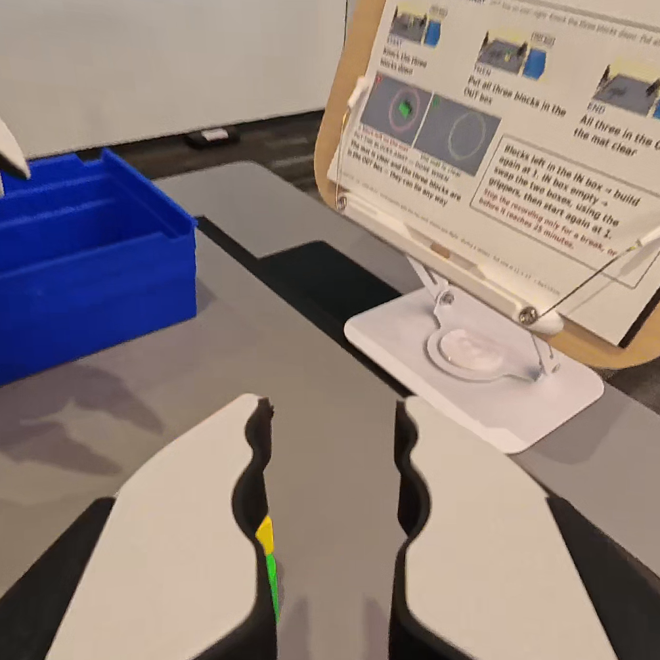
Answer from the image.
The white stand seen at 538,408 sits 46.8 cm from the camera.
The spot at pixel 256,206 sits 78.5 cm from the camera.
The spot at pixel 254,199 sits 80.8 cm from the camera.
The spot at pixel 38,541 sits 34.3 cm from the camera.
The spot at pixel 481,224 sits 38.1 cm from the camera.
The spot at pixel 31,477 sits 38.7 cm from the camera.
